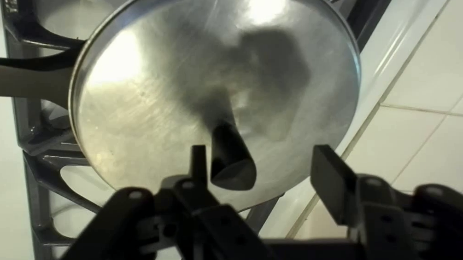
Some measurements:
Input: Distance from the black knob at x=231, y=158 to the round silver metal lid at x=191, y=87 (centimeters)?
Output: approx. 4.0 centimeters
Input: In the real world, how long is the black knob (centimeters)?
Output: approx. 3.3 centimeters
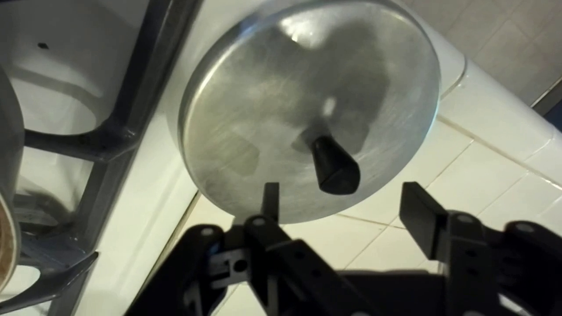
Input: Distance from the desk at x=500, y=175 to the knob at x=335, y=168 (centimeters)?
Output: approx. 24.5 centimeters
Input: In the real world, how long is the knob (centimeters)?
Output: approx. 3.5 centimeters
